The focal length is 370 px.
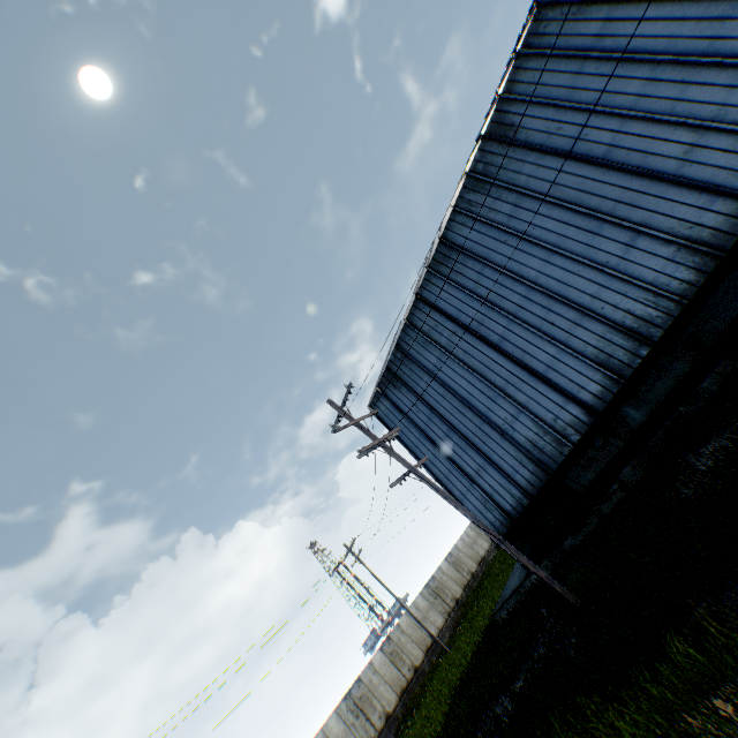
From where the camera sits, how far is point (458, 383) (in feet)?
56.0

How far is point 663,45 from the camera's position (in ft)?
35.9

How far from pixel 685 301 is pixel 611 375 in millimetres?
2919

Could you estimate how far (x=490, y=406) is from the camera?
52.2 ft

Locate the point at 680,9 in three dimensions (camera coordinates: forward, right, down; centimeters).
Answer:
(1062, 897, -1034)

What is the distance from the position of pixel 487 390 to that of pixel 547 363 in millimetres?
2796

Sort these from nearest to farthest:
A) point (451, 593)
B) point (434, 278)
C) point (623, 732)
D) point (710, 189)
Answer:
1. point (623, 732)
2. point (710, 189)
3. point (434, 278)
4. point (451, 593)

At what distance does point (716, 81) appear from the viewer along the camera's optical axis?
10.2 meters

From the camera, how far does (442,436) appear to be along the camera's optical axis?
1795cm

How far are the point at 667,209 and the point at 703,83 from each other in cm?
331

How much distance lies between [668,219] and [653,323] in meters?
3.11

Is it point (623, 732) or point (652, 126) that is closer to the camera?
point (623, 732)

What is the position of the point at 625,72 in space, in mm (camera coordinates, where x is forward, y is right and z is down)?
(11672, 8116, -9392)

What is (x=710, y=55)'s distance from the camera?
10.2m

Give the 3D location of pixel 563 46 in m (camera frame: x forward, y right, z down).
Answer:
(12.94, 6.81, -11.30)

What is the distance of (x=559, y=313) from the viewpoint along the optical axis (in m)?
13.6

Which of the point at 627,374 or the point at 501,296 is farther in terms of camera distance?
the point at 501,296

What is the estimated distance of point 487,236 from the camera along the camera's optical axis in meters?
15.5

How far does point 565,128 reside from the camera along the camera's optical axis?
1305 cm

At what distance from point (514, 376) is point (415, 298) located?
6395 millimetres

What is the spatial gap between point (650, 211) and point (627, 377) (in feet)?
17.0

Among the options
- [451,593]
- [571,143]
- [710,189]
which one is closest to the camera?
[710,189]
